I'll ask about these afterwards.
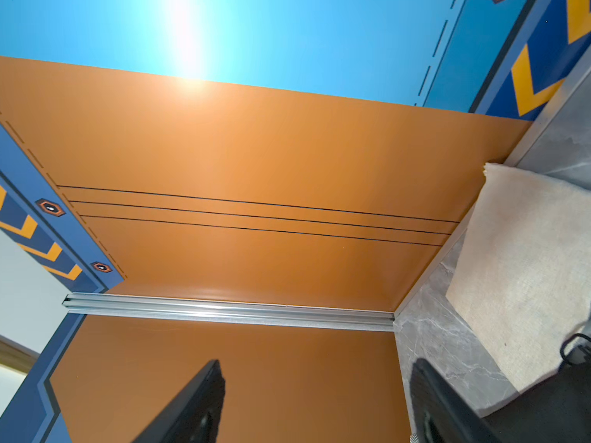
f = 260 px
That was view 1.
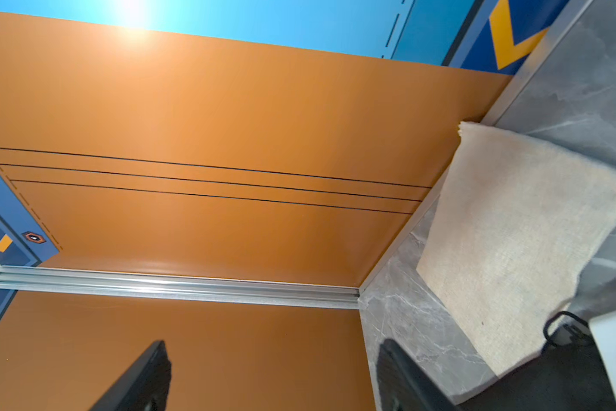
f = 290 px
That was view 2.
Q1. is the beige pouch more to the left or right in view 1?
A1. right

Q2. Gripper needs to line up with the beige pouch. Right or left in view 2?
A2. right

